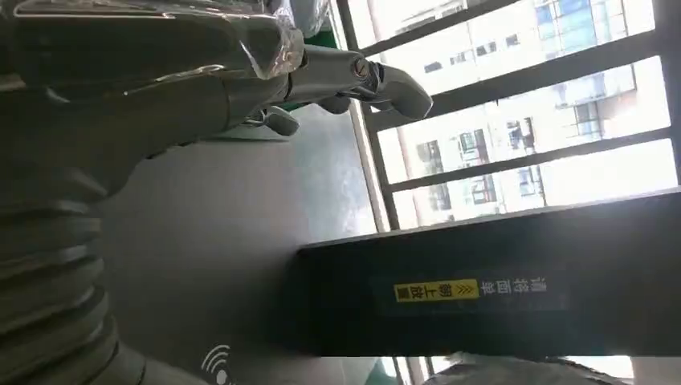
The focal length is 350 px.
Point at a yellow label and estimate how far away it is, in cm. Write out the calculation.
Position in the image: (443, 290)
Edges: (395, 294), (478, 288)
Size in the image = sqrt((478 - 395)**2 + (294 - 288)**2) = 83 px
Physical size ~ 8.6 cm
Depth = focal length * physical size / size in the image = 350 * 8.6 / 83 = 36.3 cm
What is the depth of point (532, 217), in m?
0.313
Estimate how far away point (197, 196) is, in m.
0.289
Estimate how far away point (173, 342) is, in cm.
23.4
